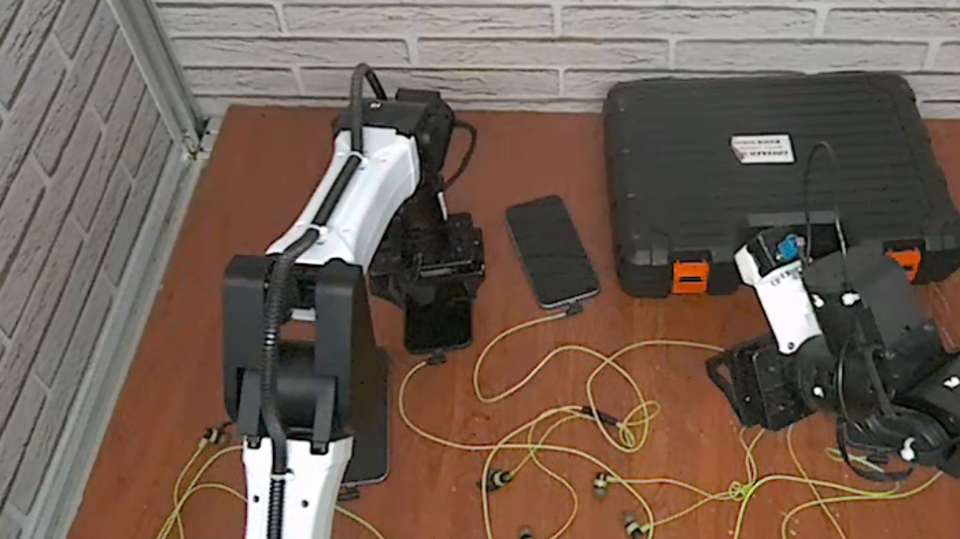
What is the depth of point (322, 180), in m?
0.76
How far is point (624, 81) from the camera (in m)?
1.22
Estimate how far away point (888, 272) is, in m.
0.65
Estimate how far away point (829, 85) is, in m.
1.19
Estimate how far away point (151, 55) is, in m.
1.15
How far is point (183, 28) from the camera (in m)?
1.16
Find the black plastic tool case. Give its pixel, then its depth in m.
(853, 159), 1.110 m
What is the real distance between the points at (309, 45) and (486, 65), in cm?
21.0
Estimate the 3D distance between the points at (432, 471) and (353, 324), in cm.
33.1
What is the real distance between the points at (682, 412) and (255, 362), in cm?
45.0
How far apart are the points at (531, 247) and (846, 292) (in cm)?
52.0
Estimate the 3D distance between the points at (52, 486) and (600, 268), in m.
0.59
